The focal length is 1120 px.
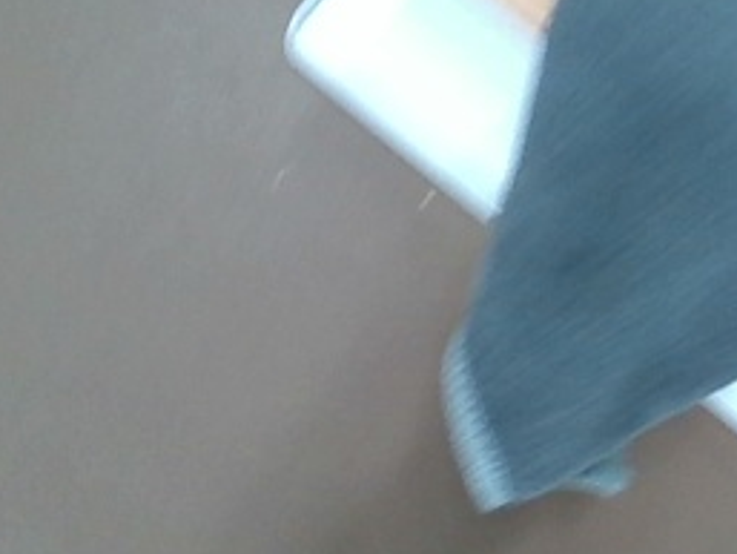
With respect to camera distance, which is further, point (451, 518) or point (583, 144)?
point (451, 518)

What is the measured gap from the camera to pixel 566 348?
256 millimetres

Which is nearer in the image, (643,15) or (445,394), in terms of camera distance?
(643,15)

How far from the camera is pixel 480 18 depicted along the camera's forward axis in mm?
370

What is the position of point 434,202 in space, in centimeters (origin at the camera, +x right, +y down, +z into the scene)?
(2.3, -2.5, 37.5)

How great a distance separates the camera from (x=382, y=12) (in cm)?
37.0

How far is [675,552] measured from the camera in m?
0.38

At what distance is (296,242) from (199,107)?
0.05 metres

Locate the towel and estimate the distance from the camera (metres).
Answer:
[718, 142], 0.222 metres

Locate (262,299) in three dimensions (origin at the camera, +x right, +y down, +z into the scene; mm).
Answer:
(-34, 7, 376)

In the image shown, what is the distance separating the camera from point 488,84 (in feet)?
1.22

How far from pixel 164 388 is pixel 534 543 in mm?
134

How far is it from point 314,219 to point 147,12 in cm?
8.6

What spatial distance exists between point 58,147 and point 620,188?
0.21m

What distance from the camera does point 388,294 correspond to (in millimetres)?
376

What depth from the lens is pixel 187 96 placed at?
1.228 feet

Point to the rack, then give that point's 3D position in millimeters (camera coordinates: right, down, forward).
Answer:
(402,15), at (12, -87, 370)

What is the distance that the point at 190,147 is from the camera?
0.38 m
